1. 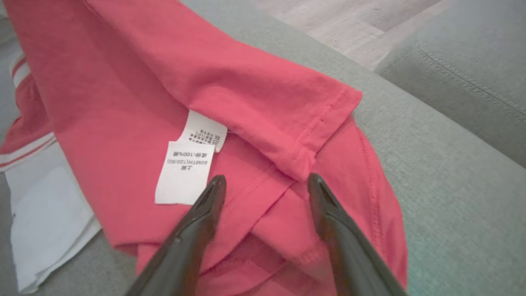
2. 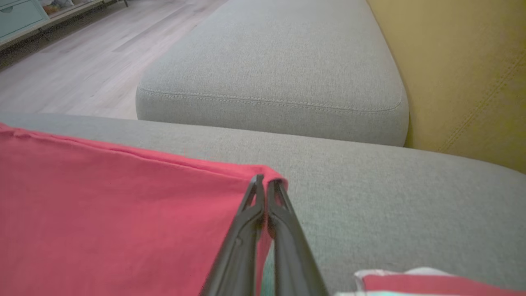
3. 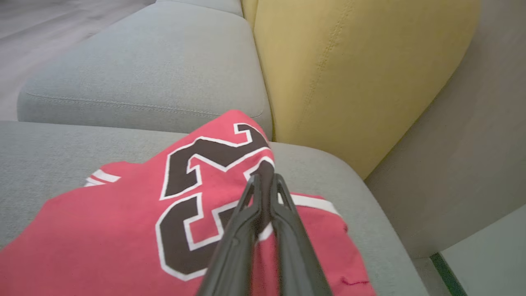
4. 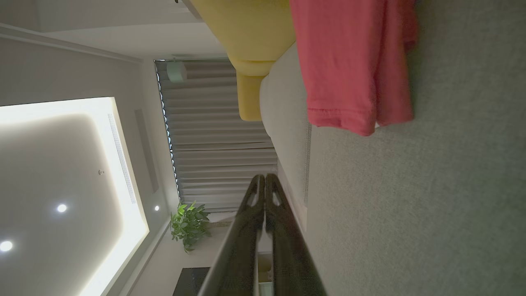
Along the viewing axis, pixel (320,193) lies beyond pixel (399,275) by 173mm.
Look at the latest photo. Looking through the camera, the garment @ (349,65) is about 152mm away.
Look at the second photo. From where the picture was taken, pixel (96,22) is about 1871mm away.
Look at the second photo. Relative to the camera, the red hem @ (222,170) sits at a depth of 179mm.
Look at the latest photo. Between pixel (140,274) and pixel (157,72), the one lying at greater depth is pixel (157,72).
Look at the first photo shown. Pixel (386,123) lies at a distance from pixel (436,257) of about 109mm.
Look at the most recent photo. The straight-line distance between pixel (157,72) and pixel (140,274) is 3141mm.
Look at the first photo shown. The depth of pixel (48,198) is 156mm.
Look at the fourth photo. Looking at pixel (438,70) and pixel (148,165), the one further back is pixel (148,165).
